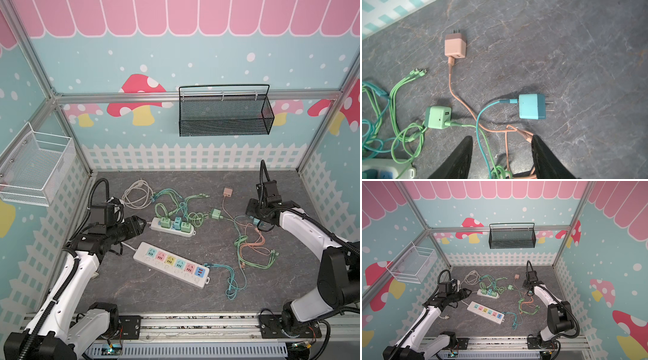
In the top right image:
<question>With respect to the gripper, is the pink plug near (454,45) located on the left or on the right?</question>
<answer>Left.</answer>
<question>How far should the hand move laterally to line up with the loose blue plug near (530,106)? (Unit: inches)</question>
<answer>2.0in right.</answer>
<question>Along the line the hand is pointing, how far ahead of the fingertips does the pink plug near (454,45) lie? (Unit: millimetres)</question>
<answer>Approx. 171mm.</answer>
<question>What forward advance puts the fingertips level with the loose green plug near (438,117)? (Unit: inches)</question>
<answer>Approx. 3.8in.</answer>
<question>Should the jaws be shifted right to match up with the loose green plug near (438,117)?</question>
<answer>No.</answer>
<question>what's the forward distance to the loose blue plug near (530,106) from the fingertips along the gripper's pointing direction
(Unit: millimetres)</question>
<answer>Approx. 79mm.</answer>
